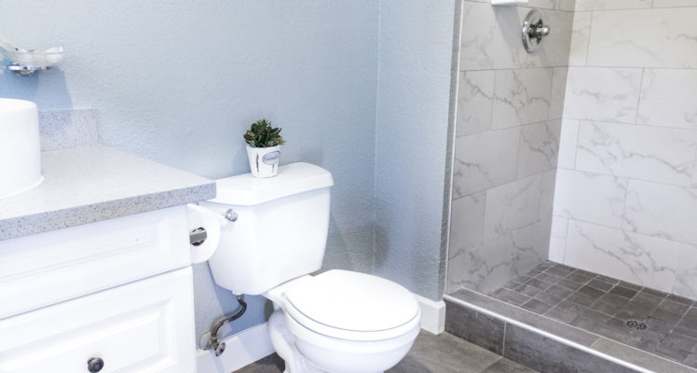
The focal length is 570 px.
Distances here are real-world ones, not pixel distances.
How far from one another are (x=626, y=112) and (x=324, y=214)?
1.53 metres

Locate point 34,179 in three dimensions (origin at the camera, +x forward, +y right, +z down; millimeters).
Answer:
(1136, -624, -14)

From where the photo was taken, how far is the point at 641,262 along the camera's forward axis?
8.61ft

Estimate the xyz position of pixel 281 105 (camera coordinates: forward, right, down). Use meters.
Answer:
(2.02, -0.24, -0.29)

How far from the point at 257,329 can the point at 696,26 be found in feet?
6.98

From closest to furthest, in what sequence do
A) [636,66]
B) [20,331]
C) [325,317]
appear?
1. [20,331]
2. [325,317]
3. [636,66]

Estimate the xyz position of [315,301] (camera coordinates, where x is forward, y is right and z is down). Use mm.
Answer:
(1669, -97, 337)

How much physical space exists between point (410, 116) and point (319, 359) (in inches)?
40.6

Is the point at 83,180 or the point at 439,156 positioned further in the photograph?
the point at 439,156

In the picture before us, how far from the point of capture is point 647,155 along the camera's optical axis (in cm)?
254

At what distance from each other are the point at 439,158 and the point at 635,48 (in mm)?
1087

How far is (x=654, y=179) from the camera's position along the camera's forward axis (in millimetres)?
2527

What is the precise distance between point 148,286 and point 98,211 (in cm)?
21

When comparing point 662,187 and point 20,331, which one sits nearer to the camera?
point 20,331

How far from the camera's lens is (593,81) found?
2.63m

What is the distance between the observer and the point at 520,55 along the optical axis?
2357mm

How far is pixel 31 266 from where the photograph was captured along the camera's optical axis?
1002 millimetres

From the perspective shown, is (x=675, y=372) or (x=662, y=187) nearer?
(x=675, y=372)

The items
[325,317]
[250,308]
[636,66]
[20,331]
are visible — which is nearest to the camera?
[20,331]

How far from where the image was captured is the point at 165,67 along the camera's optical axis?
1.70 metres

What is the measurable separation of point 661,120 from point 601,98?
0.27m

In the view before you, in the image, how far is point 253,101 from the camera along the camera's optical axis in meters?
1.94

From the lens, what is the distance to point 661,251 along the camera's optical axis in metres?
2.56
